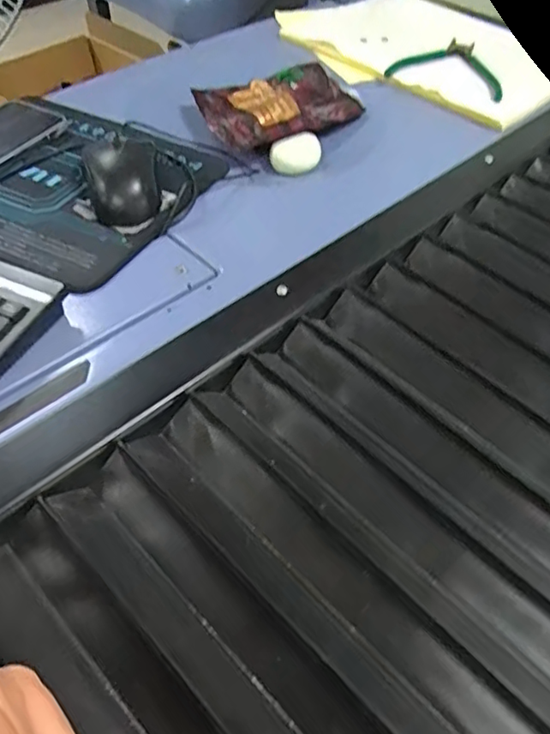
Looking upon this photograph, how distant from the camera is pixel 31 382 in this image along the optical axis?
0.35 m

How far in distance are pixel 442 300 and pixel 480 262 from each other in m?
0.06

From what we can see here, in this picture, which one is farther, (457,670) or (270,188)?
(270,188)

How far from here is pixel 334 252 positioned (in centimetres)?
44.4

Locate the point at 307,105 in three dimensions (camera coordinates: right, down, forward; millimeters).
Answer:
(33, -263, 581)

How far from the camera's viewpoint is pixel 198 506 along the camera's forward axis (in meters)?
0.32

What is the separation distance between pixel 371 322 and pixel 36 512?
0.814 ft

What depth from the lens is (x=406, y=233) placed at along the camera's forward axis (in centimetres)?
46.7

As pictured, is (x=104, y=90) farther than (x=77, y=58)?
No

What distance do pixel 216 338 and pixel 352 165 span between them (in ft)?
0.88

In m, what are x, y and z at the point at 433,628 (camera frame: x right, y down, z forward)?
(0.078, 0.129, 0.285)

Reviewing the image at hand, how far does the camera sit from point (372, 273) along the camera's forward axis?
434 millimetres

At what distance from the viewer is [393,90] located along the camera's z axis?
629mm

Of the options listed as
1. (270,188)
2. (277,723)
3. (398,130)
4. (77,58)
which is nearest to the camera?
(277,723)

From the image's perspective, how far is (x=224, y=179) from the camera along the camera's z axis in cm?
50.8

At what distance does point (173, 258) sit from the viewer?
1.406ft

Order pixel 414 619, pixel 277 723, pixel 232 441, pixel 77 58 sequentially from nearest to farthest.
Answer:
pixel 277 723 < pixel 414 619 < pixel 232 441 < pixel 77 58

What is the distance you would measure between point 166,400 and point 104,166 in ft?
0.73

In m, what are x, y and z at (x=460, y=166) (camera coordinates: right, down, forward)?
(0.174, -0.188, 0.541)

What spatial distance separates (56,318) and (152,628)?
20.6 cm

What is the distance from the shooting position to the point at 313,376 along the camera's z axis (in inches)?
14.96

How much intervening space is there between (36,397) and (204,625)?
166mm

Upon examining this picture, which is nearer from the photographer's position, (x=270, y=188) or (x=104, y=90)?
(x=270, y=188)
